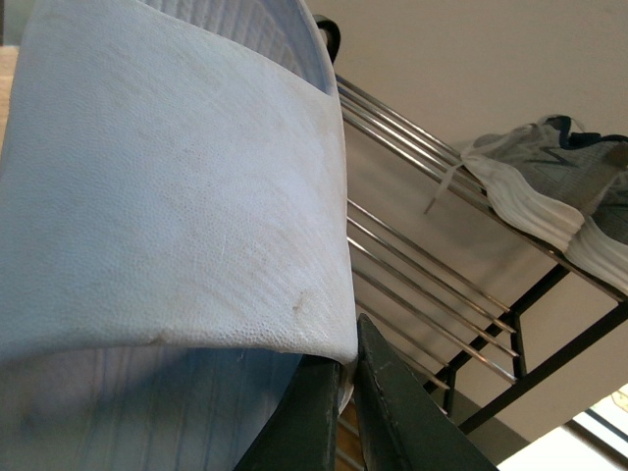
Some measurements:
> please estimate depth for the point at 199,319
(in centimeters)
About 6.0 cm
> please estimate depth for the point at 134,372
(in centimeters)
About 11.0 cm
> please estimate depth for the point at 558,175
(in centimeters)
About 38.3 cm
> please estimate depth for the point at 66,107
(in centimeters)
About 7.1 cm
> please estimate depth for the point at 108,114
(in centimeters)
About 7.0 cm
